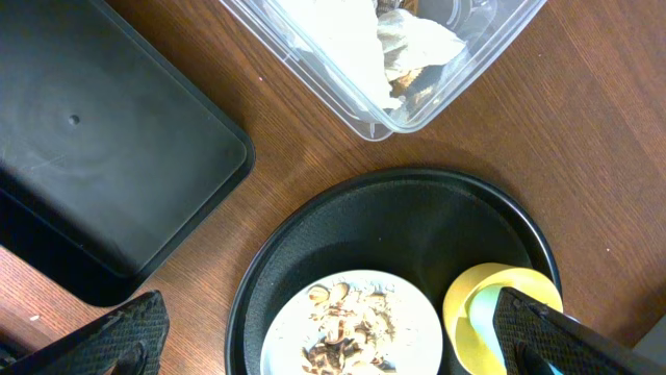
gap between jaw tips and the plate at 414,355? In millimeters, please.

319 mm.

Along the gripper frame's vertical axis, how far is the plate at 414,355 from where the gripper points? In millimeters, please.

251 mm down.

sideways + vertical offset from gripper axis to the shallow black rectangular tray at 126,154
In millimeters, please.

181 mm to the left; 30 mm down.

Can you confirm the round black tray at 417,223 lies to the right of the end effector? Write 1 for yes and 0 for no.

1

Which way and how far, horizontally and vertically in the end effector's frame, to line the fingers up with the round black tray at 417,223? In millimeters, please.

86 mm to the right; 113 mm down.

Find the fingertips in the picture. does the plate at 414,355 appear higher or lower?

Lower.

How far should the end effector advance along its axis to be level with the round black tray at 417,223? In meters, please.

0.226 m.

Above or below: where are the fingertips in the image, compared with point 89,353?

Above.

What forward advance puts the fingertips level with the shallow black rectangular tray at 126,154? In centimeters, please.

20.3 cm.

